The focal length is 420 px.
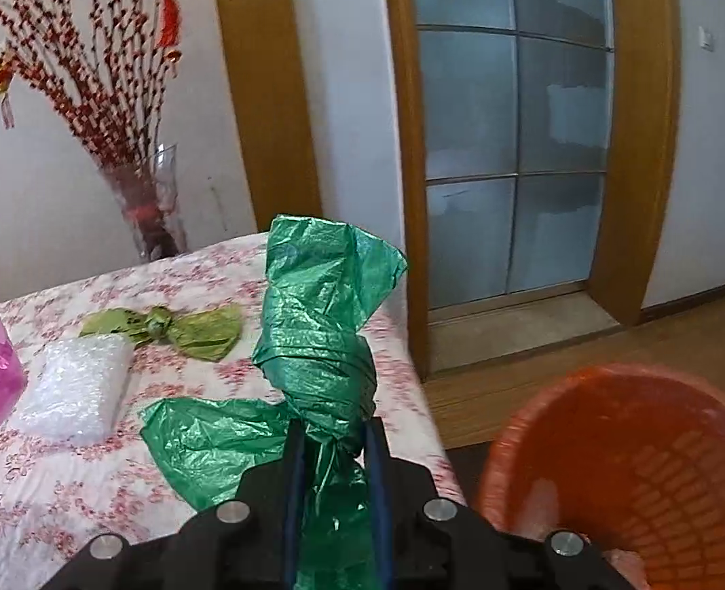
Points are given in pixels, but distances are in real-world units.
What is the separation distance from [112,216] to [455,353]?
1.178 metres

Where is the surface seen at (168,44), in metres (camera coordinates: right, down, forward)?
(-0.179, -0.246, 0.318)

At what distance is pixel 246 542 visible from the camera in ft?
0.213

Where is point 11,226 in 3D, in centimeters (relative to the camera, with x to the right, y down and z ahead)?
(-89.4, -20.4, 78.4)

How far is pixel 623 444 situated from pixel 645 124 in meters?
1.362

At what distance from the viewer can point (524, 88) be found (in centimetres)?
123.1

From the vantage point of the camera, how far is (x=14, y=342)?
0.393 m

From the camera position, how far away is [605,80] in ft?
4.114

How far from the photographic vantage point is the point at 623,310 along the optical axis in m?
1.517

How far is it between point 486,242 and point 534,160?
36.2cm

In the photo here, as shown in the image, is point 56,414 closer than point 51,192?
Yes

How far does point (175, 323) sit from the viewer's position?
1.228ft

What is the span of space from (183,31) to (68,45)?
392 millimetres

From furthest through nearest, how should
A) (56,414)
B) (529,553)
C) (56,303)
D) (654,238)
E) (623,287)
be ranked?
(623,287) > (654,238) > (56,303) > (56,414) > (529,553)

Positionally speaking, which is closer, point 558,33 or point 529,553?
point 529,553

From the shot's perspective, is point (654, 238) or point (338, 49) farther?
point (654, 238)

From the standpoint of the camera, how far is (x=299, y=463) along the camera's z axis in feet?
0.299

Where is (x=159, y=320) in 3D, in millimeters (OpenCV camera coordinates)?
(-194, 22, 366)

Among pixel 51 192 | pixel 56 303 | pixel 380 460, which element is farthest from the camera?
pixel 51 192

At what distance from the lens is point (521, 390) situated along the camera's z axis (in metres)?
1.291

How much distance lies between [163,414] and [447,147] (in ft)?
4.372

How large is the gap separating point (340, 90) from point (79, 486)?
34.75 inches

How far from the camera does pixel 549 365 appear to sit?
1.378m
